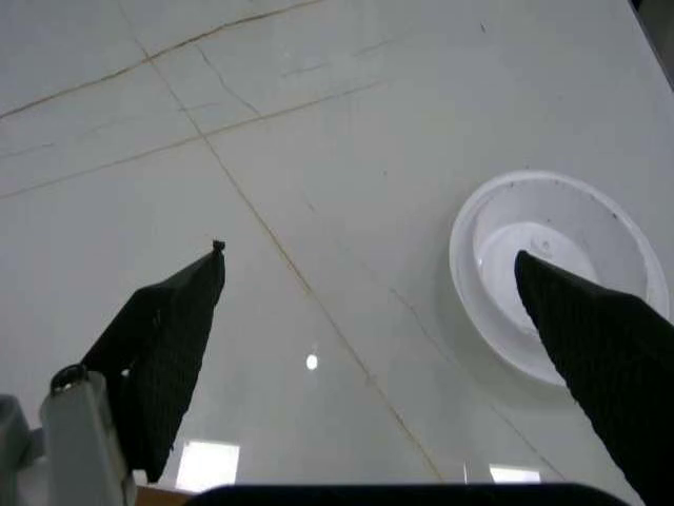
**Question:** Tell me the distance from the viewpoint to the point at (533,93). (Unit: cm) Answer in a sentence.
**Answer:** Along the camera's viewing axis, the point at (533,93) is 24.0 cm out.

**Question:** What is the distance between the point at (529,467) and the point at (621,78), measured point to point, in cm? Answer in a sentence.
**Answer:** Between the point at (529,467) and the point at (621,78), the distance is 21.4 cm.

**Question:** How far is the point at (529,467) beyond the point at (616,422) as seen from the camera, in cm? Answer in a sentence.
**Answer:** The extra depth of the point at (529,467) over the point at (616,422) is 6.9 cm.

